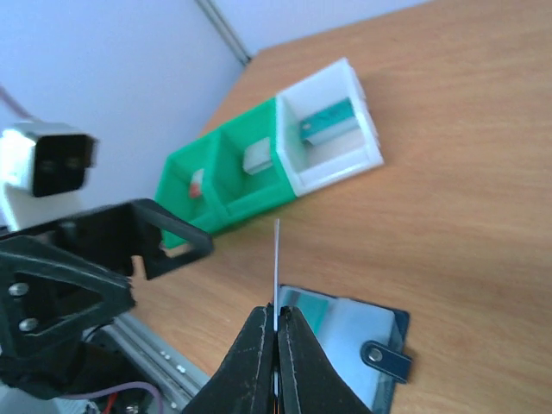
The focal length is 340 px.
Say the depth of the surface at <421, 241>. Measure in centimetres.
Around 35.3 cm.
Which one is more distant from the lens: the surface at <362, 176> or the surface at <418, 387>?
The surface at <362, 176> is deeper.
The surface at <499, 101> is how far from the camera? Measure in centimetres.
39.9 cm from the camera.
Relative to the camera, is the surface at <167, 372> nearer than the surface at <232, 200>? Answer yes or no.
yes
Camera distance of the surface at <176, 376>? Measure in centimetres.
It's roughly 42.8 cm from the lens.
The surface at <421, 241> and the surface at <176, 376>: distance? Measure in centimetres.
My estimate is 33.9 cm.
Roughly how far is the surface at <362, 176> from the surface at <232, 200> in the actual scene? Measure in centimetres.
Roughly 19.8 cm in a straight line.
